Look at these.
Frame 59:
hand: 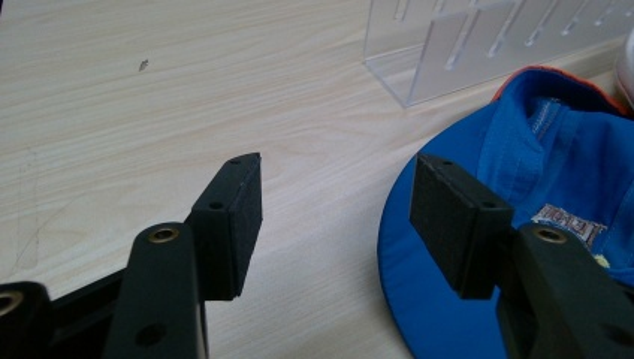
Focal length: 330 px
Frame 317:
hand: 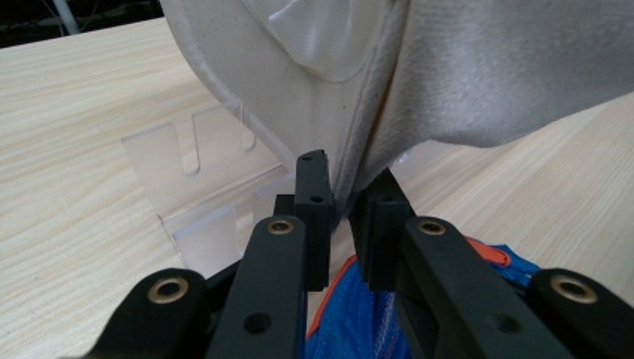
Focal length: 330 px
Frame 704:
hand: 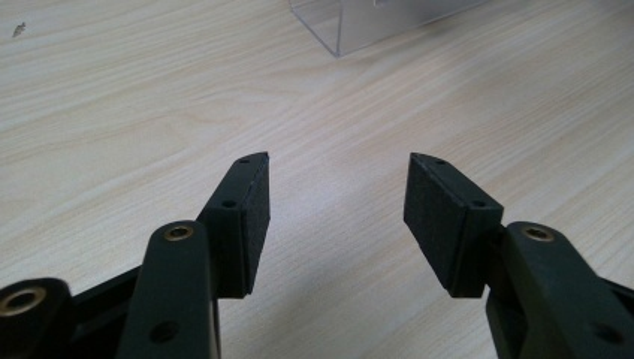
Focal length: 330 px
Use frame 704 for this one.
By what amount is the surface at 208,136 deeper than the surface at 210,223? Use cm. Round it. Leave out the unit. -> 9
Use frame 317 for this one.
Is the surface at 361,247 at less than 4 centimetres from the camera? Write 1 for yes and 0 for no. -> 0
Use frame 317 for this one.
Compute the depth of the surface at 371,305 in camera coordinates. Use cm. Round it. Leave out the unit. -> 15
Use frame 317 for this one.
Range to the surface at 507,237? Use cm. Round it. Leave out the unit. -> 22
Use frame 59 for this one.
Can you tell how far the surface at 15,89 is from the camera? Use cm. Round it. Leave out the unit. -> 24
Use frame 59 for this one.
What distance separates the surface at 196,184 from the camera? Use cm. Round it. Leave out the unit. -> 20
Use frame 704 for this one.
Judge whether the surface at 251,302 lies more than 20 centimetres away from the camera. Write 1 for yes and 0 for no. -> 0
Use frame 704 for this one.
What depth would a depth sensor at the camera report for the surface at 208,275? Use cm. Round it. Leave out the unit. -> 6
